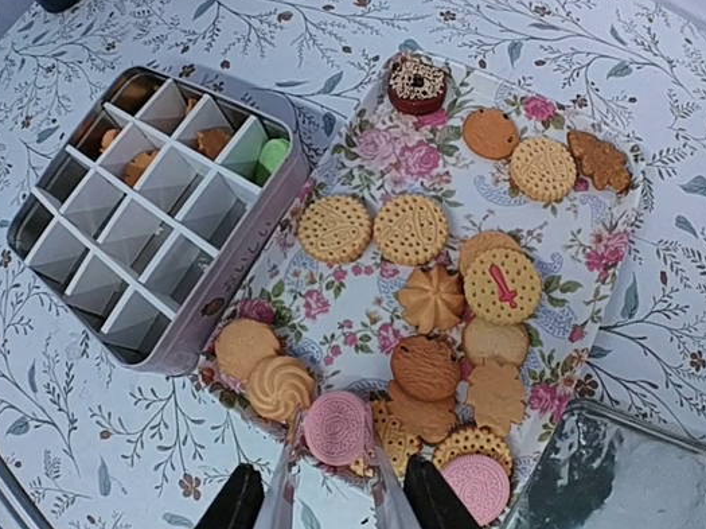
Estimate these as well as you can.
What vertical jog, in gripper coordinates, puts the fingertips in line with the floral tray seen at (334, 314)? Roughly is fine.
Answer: 7 centimeters down
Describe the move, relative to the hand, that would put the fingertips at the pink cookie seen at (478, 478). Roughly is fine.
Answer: 8 centimeters right, then 12 centimeters down, then 8 centimeters forward
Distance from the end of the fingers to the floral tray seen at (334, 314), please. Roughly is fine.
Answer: roughly 20 centimeters
